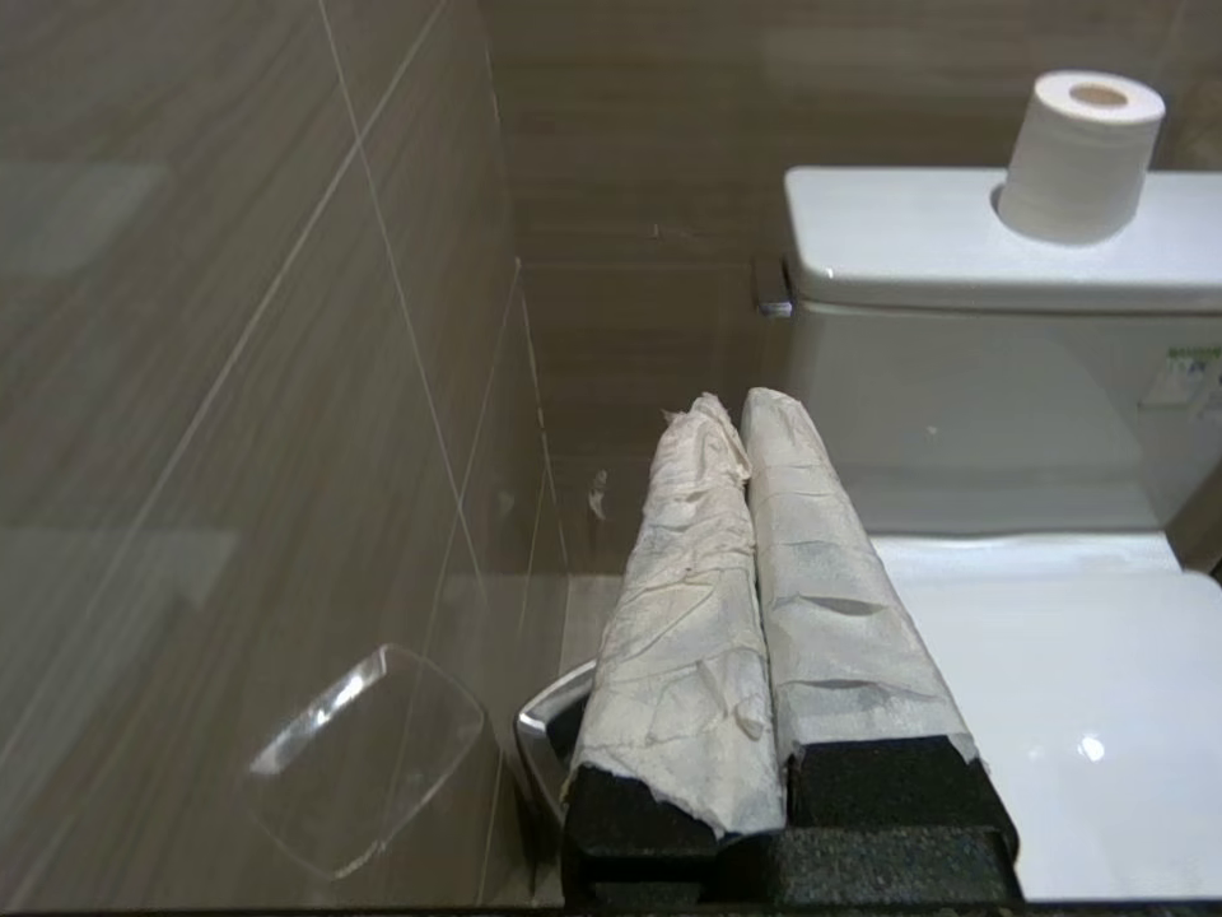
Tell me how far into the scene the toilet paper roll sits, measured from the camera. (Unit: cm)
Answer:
59.7
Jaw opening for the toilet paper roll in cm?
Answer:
10.2
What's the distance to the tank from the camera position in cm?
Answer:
66.7
